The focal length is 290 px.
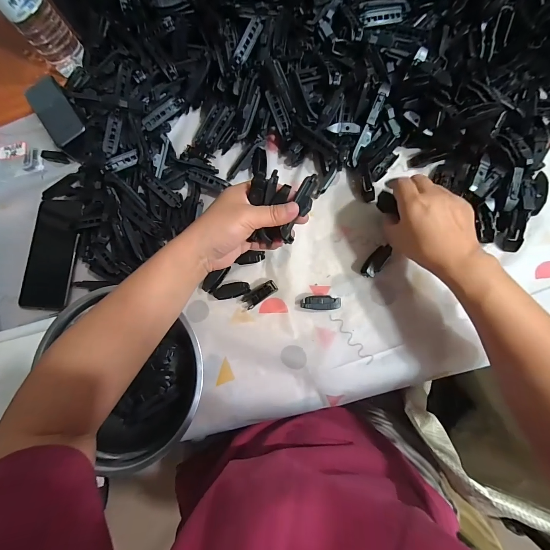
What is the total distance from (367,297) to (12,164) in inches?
22.98

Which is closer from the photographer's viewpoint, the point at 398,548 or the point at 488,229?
the point at 398,548

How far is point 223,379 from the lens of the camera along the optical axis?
0.369 meters

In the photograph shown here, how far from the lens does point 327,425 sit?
386 mm

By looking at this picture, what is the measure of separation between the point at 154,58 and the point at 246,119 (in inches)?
6.33

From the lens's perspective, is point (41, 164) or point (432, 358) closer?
point (432, 358)

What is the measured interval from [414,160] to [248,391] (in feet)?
1.261

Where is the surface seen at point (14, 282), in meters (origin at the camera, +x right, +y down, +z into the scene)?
(-0.388, 0.012, 0.396)

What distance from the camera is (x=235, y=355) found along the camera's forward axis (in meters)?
0.380

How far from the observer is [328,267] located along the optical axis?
392 mm

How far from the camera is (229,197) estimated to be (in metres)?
0.272

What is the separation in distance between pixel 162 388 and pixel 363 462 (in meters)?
0.258

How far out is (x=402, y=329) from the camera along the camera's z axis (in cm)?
37.4

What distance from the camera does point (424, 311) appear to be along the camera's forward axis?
37.6cm

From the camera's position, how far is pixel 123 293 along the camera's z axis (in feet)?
0.806

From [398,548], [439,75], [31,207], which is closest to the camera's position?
[398,548]

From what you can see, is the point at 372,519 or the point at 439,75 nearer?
the point at 372,519

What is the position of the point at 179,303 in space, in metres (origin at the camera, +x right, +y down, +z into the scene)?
(-0.095, 0.027, 0.276)

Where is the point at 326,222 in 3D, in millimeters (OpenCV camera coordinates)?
(69, -74, 399)

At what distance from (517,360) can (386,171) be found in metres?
0.261

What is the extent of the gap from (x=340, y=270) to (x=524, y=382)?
204 millimetres

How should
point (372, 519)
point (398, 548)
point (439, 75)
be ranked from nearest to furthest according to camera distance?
1. point (398, 548)
2. point (372, 519)
3. point (439, 75)

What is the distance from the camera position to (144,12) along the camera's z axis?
0.403m
